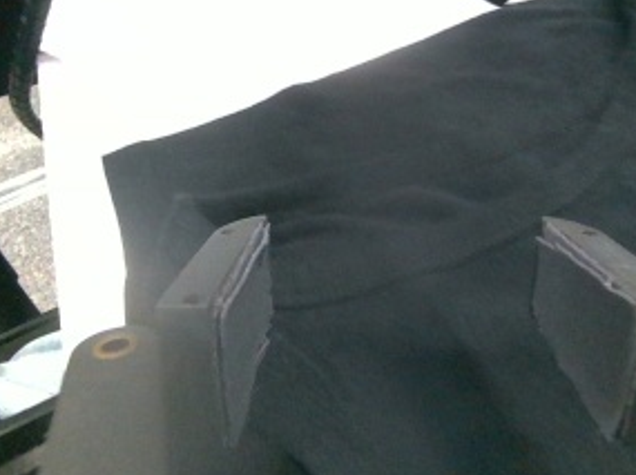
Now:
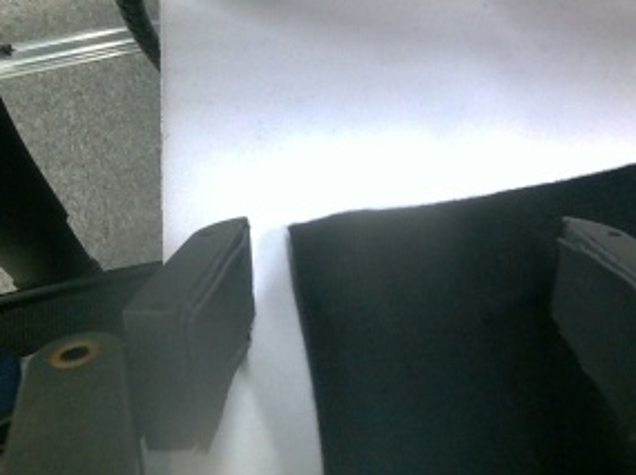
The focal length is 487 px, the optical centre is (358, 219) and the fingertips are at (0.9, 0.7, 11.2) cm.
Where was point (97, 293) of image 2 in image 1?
[46, 327]
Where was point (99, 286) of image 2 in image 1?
[46, 323]
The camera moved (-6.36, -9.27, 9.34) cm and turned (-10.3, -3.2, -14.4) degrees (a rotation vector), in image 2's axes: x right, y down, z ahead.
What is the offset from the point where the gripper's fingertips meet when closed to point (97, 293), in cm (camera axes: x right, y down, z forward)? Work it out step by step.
Same point in image 1: (46, 327)
Lens distortion: small
With the camera's turn undone = (46, 327) rotated by (10.3, 3.2, 14.4) degrees = (80, 163)
Parallax in y = 163 - 293 = -130 px
Pixels from centre = 163 - 219 = -56 px
Depth = (focal length * move down - pixels from centre * move ahead) / parallax = (487 * (-9.27) - (-56) * 9.34) / (-130) = (-4514.49 - (-523.04)) / (-130) = -3991.45 / (-130) = 30.7 cm
Right of the camera ~ -16.6 cm
Down from the camera ~ 4.7 cm
Offset = (right, down, depth) - fingertips = (-16.6, 4.7, 30.7) - (0.9, 0.7, 11.2) = (-17.5, 4.0, 19.5) cm
Between the fingers? no
